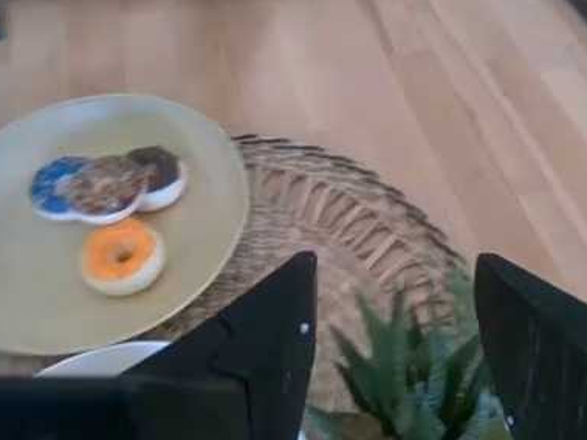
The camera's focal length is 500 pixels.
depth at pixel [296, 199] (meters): 0.39
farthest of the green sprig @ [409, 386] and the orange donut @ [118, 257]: orange donut
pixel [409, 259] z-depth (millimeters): 357
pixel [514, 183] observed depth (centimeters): 39
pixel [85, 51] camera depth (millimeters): 483
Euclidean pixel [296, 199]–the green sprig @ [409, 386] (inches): 8
